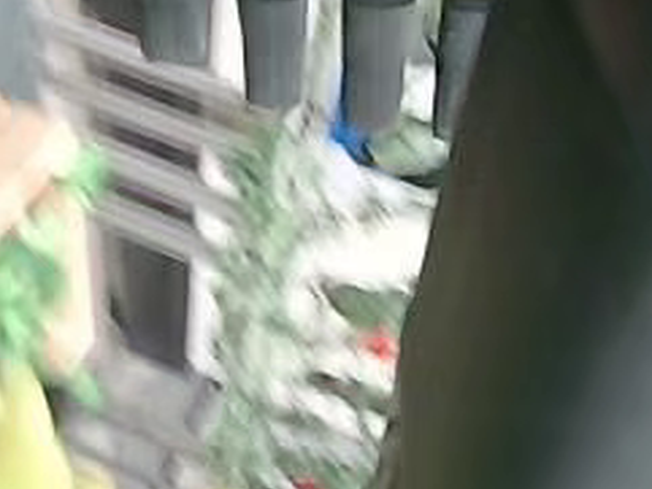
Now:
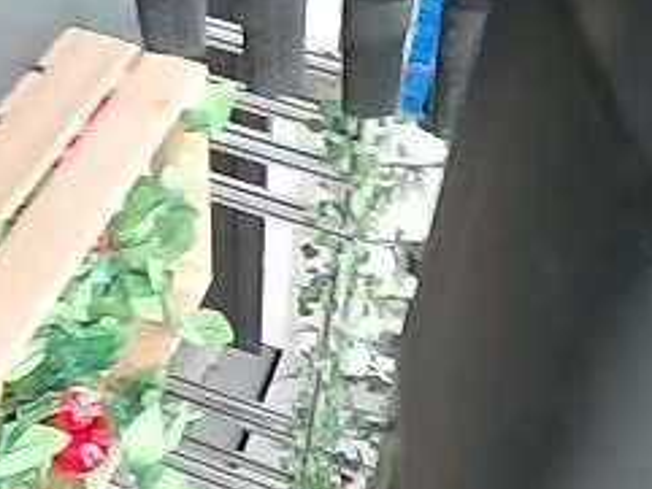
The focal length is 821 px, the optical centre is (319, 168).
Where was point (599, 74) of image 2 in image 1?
on the gripper
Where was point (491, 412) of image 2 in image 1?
on the gripper
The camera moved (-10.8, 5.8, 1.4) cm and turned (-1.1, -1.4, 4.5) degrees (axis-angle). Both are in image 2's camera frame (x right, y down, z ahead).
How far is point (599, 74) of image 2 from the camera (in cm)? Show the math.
Match in image 1: it moves with the camera, so can't triangulate
Estimated depth ≈ 5.1 cm
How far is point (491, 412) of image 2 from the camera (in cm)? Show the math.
Match in image 1: it moves with the camera, so can't triangulate
Estimated depth ≈ 6.2 cm
